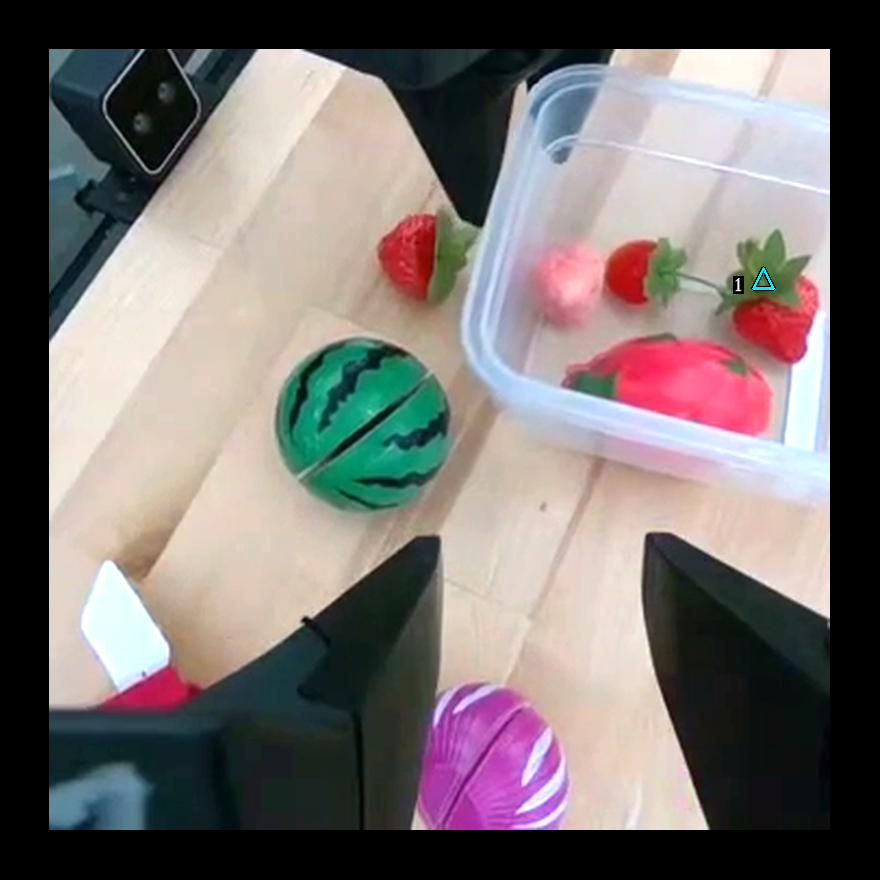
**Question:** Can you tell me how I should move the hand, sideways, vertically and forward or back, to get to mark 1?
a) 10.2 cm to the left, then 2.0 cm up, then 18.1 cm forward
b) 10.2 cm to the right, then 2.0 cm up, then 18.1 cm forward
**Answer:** b

